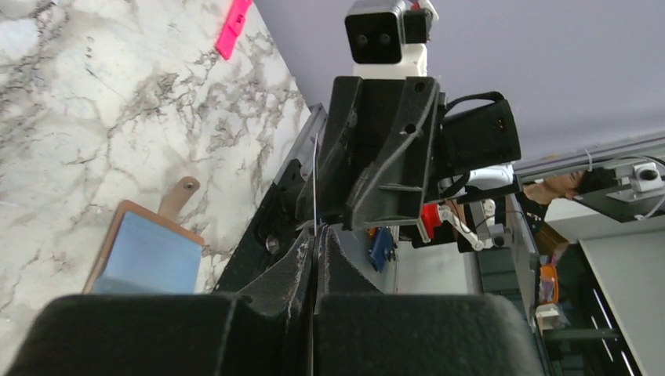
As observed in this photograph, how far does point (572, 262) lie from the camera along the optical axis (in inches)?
110.85

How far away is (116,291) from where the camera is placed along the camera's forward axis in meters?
0.288

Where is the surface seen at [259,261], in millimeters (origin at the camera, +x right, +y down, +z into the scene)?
(-108, 99, 483)

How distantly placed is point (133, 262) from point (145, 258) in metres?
0.012

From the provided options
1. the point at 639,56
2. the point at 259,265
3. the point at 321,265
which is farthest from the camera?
the point at 639,56

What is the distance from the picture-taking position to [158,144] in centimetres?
37.1

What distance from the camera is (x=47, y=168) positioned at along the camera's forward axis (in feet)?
0.884

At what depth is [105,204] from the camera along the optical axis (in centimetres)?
30.5

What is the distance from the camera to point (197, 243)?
385 mm

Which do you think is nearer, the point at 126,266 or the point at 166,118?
the point at 126,266

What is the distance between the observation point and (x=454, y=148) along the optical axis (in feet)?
0.984

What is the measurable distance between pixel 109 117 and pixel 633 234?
3.608 meters

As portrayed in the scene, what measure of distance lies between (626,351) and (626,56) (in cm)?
274.0

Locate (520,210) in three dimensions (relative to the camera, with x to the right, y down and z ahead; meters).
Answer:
(0.422, 0.042, 0.772)

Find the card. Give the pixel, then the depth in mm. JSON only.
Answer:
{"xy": [316, 176], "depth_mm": 203}

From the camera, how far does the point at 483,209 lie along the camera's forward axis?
2.782 ft

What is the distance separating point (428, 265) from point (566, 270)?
4.012 ft

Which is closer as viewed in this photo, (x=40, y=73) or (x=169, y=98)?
(x=40, y=73)
